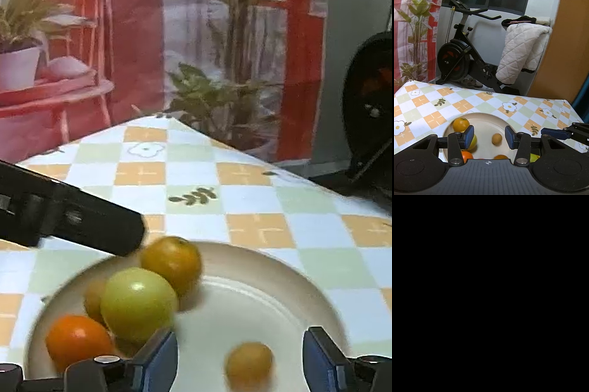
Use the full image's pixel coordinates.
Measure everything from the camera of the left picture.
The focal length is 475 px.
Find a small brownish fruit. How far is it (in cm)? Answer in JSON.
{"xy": [250, 368], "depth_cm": 26.1}
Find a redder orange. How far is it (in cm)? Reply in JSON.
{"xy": [79, 340], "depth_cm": 25.8}
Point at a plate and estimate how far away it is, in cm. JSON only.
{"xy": [293, 292], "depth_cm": 32.5}
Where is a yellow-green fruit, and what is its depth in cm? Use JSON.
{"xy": [138, 305], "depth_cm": 27.5}
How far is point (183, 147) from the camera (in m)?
0.560
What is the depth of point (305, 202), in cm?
46.8
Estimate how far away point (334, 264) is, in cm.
38.7
